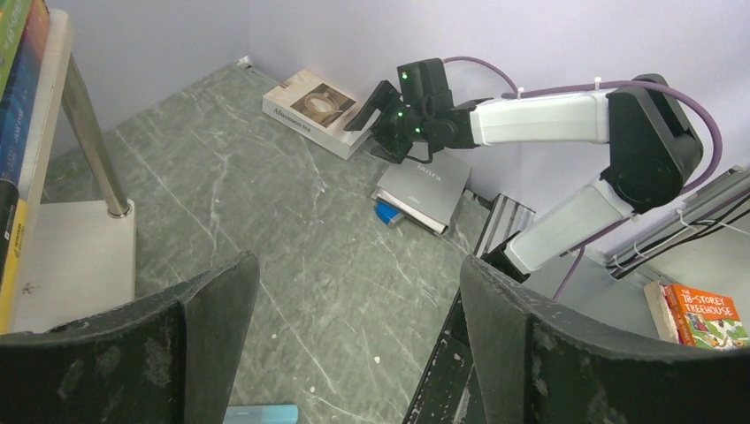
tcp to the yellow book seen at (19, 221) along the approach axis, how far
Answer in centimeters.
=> Looks like 5.0 cm.
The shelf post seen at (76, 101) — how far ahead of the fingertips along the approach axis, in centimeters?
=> Looks like 25.5 cm.
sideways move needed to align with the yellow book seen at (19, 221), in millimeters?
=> Just about 196 mm to the left.
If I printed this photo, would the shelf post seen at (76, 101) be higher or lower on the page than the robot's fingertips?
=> In the photo, the shelf post seen at (76, 101) appears higher than the robot's fingertips.
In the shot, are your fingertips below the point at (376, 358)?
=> No.
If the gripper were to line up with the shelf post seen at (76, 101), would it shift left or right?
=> From what I can see, left.
